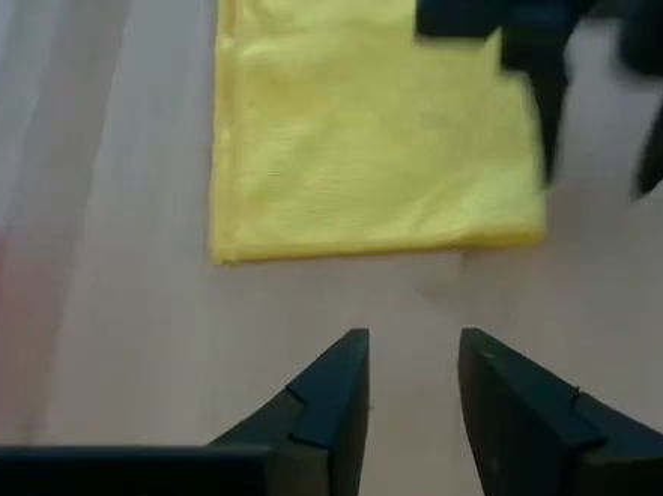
(1) Which way is the yellow towel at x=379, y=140 from the fingertips, left or right, and how far in centimeters?
Solution: left: 0.4 centimetres
(2) Is the gripper going to be short of the yellow towel even after moving 30 centimetres in the direction it points?
A. Yes
B. No
Solution: B.
